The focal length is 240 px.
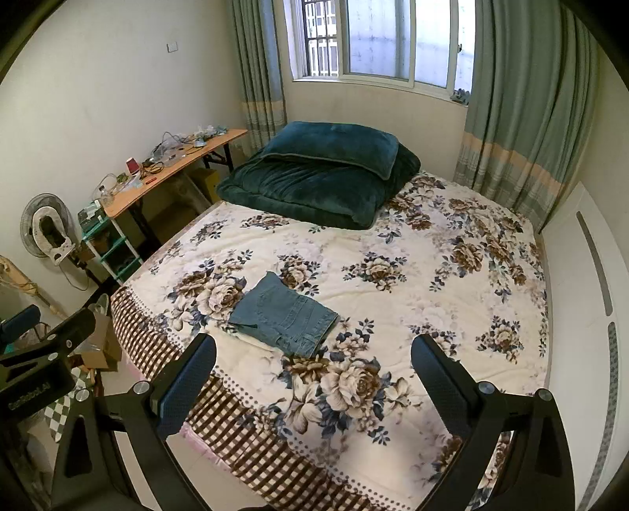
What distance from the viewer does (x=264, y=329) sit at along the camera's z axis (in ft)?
2.353

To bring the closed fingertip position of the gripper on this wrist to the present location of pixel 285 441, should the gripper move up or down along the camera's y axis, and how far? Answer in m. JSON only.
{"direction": "down", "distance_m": 0.442}

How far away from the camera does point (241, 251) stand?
1.010 m

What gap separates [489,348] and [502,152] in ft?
3.976

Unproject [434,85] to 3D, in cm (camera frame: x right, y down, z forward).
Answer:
(85.1, -126.7, 118.5)

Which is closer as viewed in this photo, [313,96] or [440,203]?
[440,203]

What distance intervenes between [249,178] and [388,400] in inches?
47.36

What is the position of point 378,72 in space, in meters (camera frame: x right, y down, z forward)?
(0.499, -1.468, 1.352)

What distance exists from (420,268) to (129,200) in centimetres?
160.0

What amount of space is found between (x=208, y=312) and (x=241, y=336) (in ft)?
0.570

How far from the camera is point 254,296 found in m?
0.818

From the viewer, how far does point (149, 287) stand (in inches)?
36.12

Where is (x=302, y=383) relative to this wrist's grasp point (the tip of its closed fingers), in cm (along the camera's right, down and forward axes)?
(-3.1, 30.6, 52.2)

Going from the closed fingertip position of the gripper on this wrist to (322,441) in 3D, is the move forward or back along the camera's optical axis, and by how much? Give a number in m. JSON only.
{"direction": "forward", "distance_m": 0.405}

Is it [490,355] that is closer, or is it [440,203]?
[490,355]

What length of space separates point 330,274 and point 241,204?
66.6cm

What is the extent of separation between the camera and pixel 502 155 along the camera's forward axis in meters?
1.053

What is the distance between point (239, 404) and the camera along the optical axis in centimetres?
60.6

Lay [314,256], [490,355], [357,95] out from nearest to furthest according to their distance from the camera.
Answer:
1. [490,355]
2. [314,256]
3. [357,95]

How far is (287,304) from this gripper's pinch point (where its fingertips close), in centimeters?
67.6

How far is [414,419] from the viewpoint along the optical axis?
1.799 ft

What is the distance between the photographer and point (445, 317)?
75.7 cm

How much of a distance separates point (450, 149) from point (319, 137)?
95.7 centimetres

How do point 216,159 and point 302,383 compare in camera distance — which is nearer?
point 302,383

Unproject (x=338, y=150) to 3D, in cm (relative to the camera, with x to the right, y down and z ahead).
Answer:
(12.3, -55.5, 106.7)

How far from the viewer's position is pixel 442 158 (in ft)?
4.676

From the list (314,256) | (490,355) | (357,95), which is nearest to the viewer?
(490,355)
